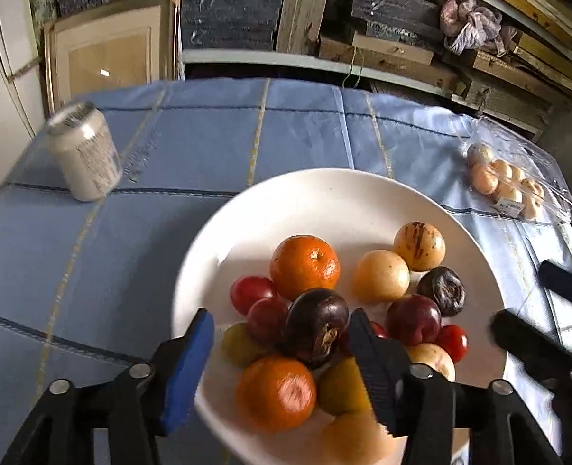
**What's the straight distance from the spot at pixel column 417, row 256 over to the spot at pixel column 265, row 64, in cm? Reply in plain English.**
The vector from the spot at pixel column 417, row 256 to the spot at pixel column 265, row 64 has a length of 114.2 centimetres.

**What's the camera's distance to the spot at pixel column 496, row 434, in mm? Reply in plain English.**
In this image, the depth of the spot at pixel column 496, row 434 is roughly 45 millimetres.

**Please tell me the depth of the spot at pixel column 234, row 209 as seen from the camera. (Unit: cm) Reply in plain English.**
Measured from the camera, the spot at pixel column 234, row 209 is 22.3 centimetres away.

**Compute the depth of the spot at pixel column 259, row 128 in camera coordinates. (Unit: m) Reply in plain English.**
Relative to the camera, the spot at pixel column 259, row 128 sits at a depth of 0.345 metres.

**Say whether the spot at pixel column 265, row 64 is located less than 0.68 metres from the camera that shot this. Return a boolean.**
false

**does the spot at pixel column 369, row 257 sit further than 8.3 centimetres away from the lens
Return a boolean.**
true

